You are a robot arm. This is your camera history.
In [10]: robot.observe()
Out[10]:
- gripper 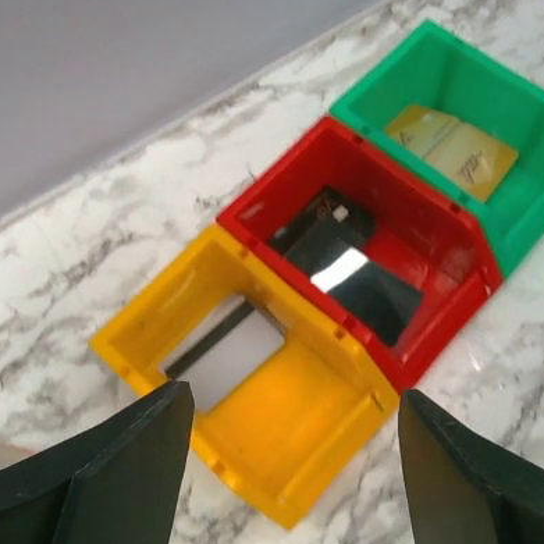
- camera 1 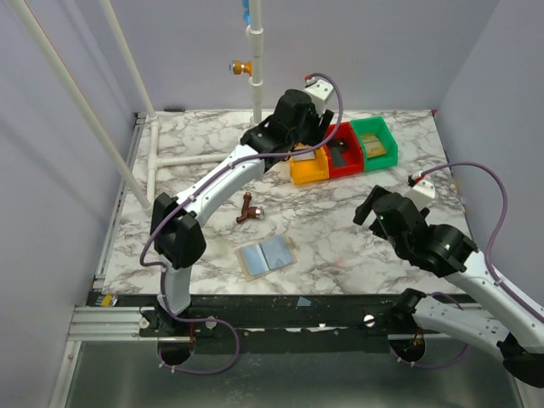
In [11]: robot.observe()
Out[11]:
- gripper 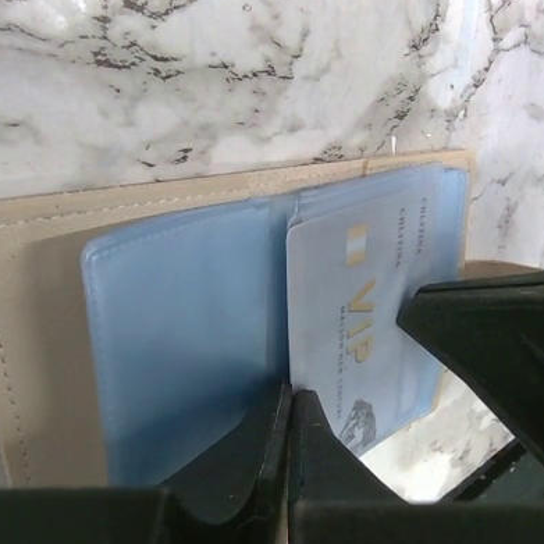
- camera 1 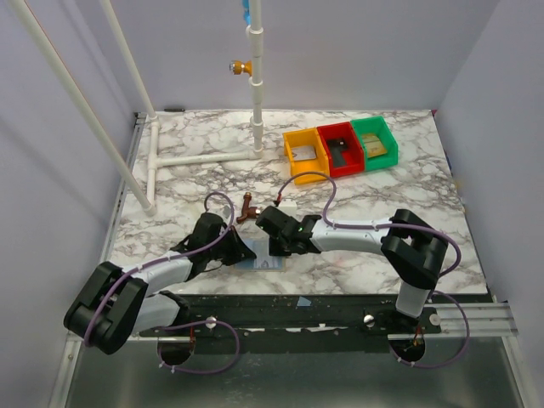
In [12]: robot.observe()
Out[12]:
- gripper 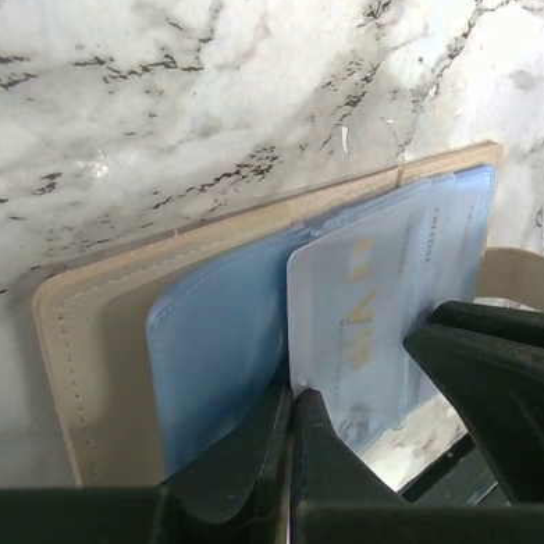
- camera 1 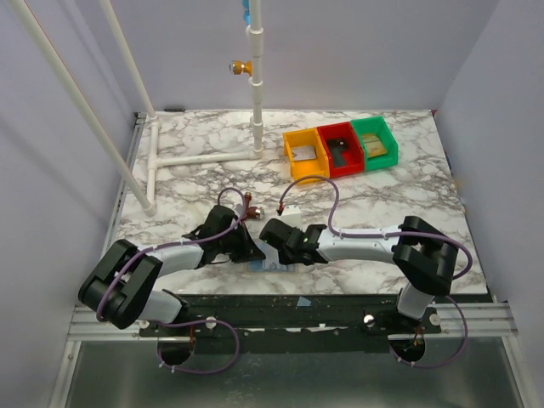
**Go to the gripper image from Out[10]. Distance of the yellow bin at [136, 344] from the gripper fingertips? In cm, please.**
About 26.6 centimeters.

